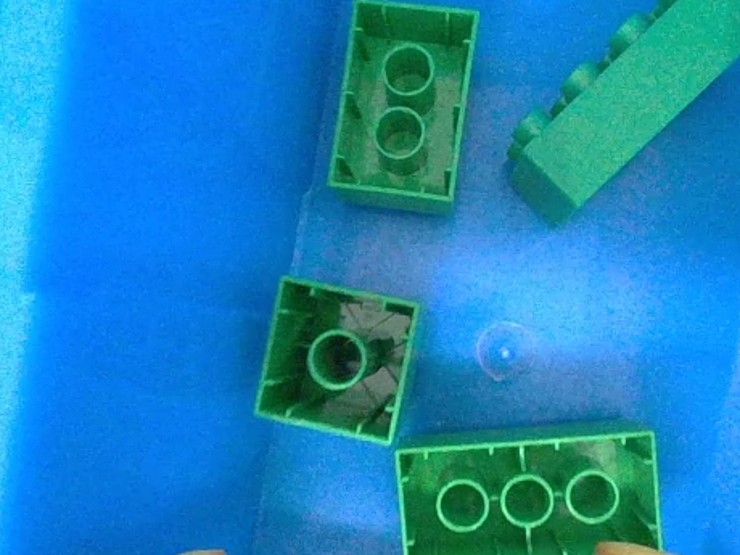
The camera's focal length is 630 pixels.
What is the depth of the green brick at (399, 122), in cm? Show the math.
Actual size: about 4.8 cm
Edges: (388, 206), (416, 5)
Size in the image = sqrt((416 - 388)^2 + (206 - 5)^2) = 203 px
Depth = focal length * actual size / size in the image = 630 * 4.8 / 203 = 14.9 cm
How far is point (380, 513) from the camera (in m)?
0.179
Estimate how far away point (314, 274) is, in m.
0.179
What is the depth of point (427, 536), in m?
0.162
